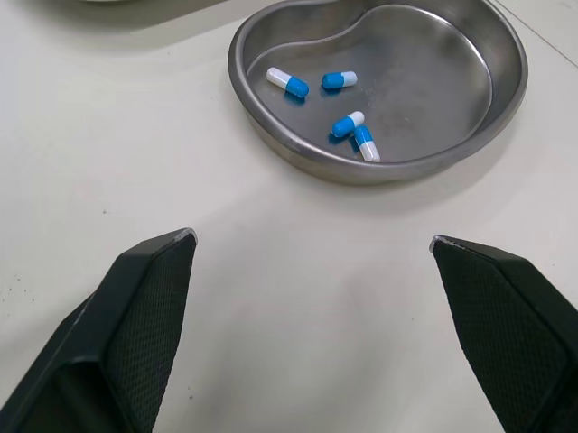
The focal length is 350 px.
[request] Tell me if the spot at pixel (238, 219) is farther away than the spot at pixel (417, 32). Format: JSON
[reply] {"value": false}
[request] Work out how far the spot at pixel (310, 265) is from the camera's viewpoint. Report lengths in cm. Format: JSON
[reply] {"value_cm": 15.5}
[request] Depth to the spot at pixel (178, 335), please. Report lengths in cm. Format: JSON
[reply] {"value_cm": 8.6}
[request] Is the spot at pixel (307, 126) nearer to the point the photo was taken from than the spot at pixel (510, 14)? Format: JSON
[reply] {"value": true}
